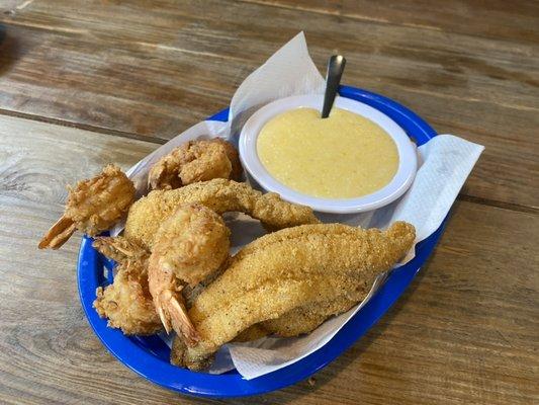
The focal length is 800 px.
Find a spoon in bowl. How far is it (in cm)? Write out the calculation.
Location: (332, 82)
Endpoints: (325, 117), (339, 55)
Apparent size = sqrt((339 - 325)^2 + (117 - 55)^2) = 64 px
Real size: about 4.8 cm
Depth = focal length * real size / apparent size = 800 * 4.8 / 64 = 60.0 cm
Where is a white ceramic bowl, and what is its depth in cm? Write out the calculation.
Location: (329, 203)
Endpoints: (240, 140), (414, 172)
Apparent size = sqrt((414 - 240)^2 + (172 - 140)^2) = 177 px
Real size: about 12.2 cm
Depth = focal length * real size / apparent size = 800 * 12.2 / 177 = 55.1 cm
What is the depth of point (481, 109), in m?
0.652
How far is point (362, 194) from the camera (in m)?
0.533
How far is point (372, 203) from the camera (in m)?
0.526
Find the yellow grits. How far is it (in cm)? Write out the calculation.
Location: (328, 153)
Endpoints: (257, 142), (397, 164)
Apparent size = sqrt((397 - 257)^2 + (164 - 142)^2) = 142 px
Real size: about 9.9 cm
Depth = focal length * real size / apparent size = 800 * 9.9 / 142 = 55.8 cm
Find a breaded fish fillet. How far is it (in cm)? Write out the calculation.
Location: (290, 280)
Endpoints: (175, 347), (412, 226)
Apparent size = sqrt((412 - 175)^2 + (347 - 226)^2) = 266 px
Real size: about 14.9 cm
Depth = focal length * real size / apparent size = 800 * 14.9 / 266 = 44.8 cm
